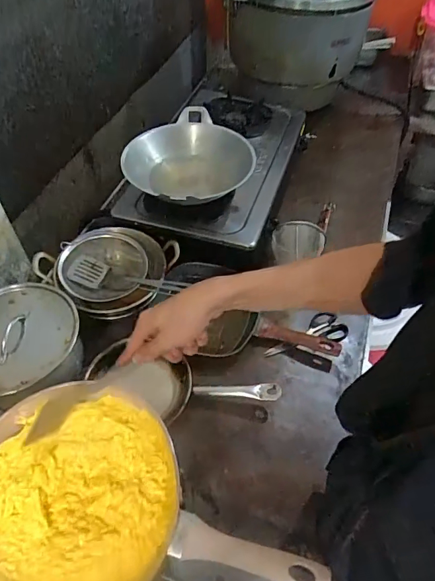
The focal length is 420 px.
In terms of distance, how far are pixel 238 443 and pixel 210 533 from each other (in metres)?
0.273

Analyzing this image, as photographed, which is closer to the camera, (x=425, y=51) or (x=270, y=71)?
(x=270, y=71)

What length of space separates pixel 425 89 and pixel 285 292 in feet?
4.432

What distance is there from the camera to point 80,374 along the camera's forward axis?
2.856ft

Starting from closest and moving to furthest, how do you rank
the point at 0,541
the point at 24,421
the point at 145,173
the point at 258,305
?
1. the point at 258,305
2. the point at 0,541
3. the point at 24,421
4. the point at 145,173

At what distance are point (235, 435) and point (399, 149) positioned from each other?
46.65 inches

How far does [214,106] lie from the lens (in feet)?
4.399

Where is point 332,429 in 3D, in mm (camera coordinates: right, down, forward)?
(219, 265, 829)

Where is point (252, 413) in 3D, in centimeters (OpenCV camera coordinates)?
(6.7, 24.0, 84.0)

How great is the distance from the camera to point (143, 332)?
520 mm

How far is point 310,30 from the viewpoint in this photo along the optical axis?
126.7 cm

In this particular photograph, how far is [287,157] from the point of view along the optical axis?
3.980 feet

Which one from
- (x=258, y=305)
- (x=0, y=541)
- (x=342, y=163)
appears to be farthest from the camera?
(x=342, y=163)

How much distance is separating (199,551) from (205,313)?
0.965ft

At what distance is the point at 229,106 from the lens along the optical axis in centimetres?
135.5

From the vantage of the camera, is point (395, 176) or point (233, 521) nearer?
point (233, 521)

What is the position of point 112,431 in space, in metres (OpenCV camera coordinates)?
(-0.161, 0.215, 0.652)

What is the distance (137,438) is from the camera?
2.128 feet

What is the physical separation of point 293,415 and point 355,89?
125.5cm

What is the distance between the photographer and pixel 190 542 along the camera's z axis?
0.530 metres

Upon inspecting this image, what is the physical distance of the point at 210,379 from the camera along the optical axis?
0.862 meters

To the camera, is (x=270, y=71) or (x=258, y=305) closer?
(x=258, y=305)

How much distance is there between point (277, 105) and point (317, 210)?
399 millimetres
